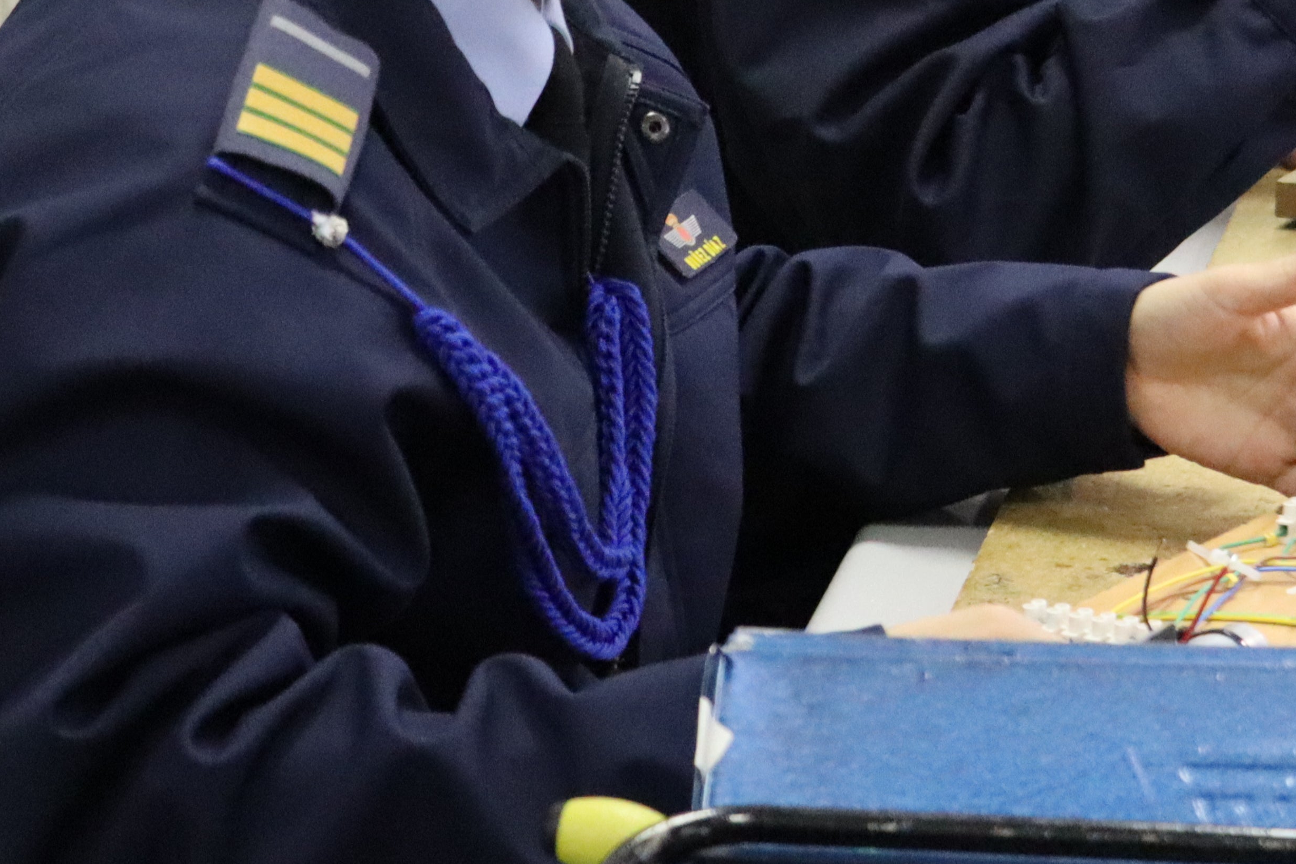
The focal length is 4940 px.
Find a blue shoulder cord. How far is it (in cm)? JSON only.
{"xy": [538, 448], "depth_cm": 189.3}
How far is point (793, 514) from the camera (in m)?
2.28
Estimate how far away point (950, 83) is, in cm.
245.2
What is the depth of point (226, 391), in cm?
177.9
